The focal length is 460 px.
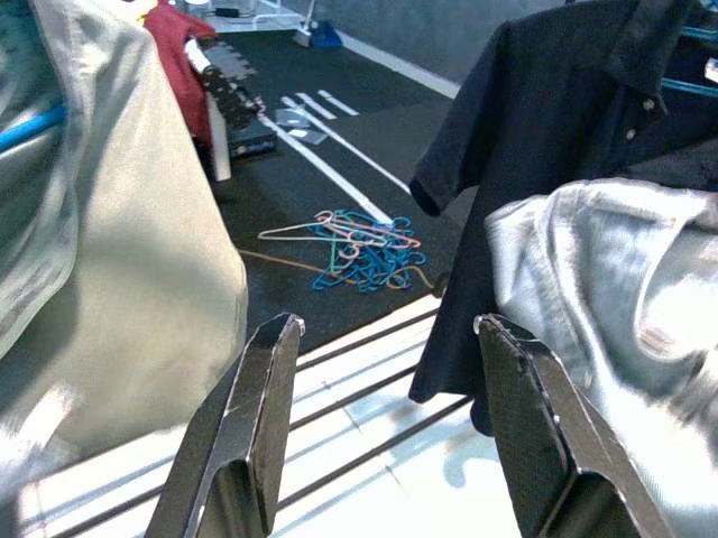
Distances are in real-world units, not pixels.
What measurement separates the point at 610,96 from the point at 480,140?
0.493 feet

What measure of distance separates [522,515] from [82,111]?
27.1cm

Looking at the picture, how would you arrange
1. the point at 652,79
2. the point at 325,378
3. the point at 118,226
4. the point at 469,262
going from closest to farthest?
the point at 118,226 → the point at 652,79 → the point at 469,262 → the point at 325,378

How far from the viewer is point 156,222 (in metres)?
0.29

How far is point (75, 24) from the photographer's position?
0.23m

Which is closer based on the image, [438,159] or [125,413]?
[125,413]

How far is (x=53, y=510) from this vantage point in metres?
0.76

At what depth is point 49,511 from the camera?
30.02 inches

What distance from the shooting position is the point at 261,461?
0.240 feet

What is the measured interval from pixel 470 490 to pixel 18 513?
80.0cm

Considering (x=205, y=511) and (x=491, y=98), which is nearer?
(x=205, y=511)

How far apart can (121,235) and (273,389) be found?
0.23m

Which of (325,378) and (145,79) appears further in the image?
(325,378)

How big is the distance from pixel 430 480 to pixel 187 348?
28.81 inches

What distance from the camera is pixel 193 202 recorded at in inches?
12.87

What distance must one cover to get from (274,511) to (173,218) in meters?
0.27

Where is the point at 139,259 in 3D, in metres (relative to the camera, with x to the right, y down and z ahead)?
(-0.140, -0.005, 0.285)

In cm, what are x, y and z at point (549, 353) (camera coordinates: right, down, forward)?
(3.6, 1.7, 8.7)

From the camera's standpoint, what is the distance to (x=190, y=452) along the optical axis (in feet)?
0.22

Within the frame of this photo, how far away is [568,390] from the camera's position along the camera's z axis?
0.257 ft

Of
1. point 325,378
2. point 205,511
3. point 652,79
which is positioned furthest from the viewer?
point 325,378

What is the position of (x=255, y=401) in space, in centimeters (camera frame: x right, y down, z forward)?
(-1.8, 2.2, 7.6)

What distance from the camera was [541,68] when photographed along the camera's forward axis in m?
0.51
